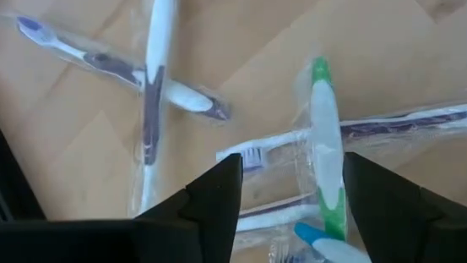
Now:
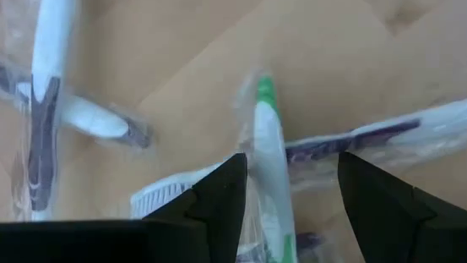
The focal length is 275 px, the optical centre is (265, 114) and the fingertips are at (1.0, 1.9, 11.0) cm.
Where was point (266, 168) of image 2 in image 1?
[323, 135]
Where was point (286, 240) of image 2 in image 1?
[339, 195]
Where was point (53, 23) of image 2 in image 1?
[161, 24]
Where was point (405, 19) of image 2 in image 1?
[447, 8]
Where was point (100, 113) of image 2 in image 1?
[191, 93]
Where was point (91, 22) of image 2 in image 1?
[186, 21]
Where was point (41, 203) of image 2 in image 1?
[152, 158]
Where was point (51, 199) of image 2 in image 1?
[158, 157]
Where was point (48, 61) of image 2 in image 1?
[157, 54]
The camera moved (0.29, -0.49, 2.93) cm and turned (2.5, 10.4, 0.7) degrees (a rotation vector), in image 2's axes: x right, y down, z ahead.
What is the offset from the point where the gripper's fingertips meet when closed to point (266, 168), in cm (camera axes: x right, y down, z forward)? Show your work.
Same point in image 1: (323, 135)
Lens distortion: small
With the camera's turn undone = (323, 135) rotated by (-2.5, -10.4, -0.7) degrees = (273, 146)
Parallax in y = 146 - 168 = -22 px
Pixels from centre = 146 - 114 = 32 px
Depth = (focal length · move down - pixels from centre · move ahead) / parallax = (275 · (-0.49) - 32 · 2.93) / (-22) = (-134.75 - 93.76) / (-22) = -228.51 / (-22) = 10.4 cm
Right of the camera = (x - centre x) · depth / focal length = (266 - 265) · 10.4 / 275 = 0.0 cm
Down from the camera = (y - centre y) · depth / focal length = (168 - 114) · 10.4 / 275 = 2.0 cm
Offset = (right, down, depth) - fingertips = (0.0, 2.0, 10.4) - (1.0, 1.9, 11.0) = (-1.0, 0.1, -0.6) cm
Between the fingers? yes
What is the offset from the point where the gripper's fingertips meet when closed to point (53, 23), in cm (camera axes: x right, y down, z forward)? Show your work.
Same point in image 1: (161, 24)
Lens distortion: small
With the camera's turn undone = (161, 24) rotated by (-2.5, -10.4, -0.7) degrees = (100, 31)
Parallax in x = 100 - 53 = 47 px
Pixels from centre = 100 - 265 = -165 px
Depth = (focal length · move right - pixels from centre · move ahead) / parallax = (275 · 0.29 - (-165) · 2.93) / 47 = (79.75 - (-483.45)) / 47 = 563.2 / 47 = 12.0 cm
Right of the camera ≈ -9.4 cm
Down from the camera ≈ -4.0 cm
Offset = (right, down, depth) - fingertips = (-9.4, -4.0, 12.0) - (1.0, 1.9, 11.0) = (-10.4, -5.9, 1.0) cm
Between the fingers? no
